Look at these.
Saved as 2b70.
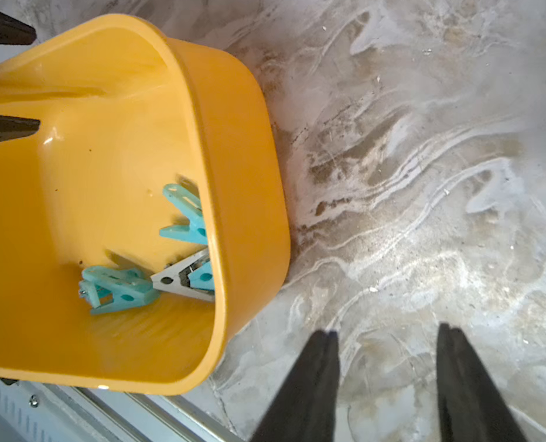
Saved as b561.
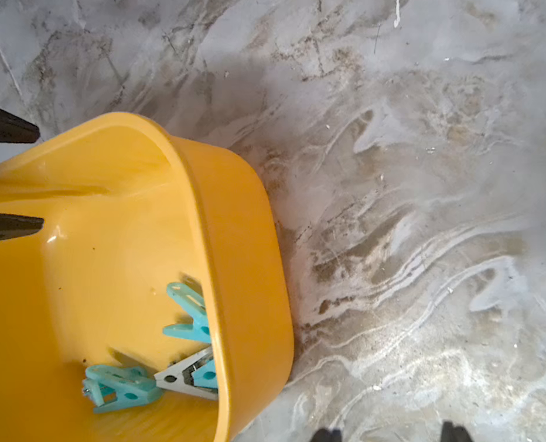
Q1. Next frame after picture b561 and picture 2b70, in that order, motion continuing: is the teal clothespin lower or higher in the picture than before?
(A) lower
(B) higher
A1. B

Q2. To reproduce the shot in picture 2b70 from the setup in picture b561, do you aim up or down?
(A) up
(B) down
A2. B

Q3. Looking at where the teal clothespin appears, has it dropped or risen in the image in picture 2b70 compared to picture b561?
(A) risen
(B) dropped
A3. A

